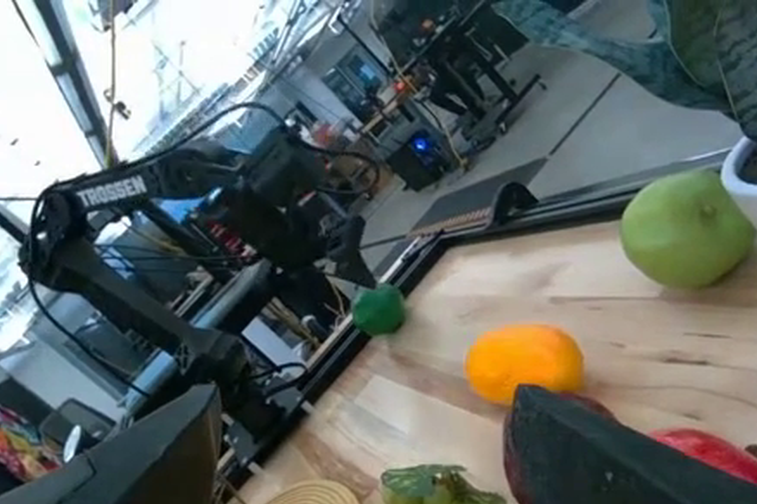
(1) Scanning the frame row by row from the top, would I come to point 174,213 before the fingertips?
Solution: Yes.
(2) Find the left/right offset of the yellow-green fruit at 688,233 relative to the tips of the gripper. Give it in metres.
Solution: Roughly 0.213 metres to the right.
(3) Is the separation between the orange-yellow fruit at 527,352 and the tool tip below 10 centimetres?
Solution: no
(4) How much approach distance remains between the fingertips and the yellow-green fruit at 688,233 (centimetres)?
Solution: Looks like 23.7 centimetres.
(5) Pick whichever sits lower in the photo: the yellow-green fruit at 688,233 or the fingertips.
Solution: In the photo, the fingertips appear lower than the yellow-green fruit at 688,233.
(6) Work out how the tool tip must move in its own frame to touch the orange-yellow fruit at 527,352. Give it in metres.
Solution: It's 0.129 metres to the right, 0.099 metres down and 0.246 metres forward.
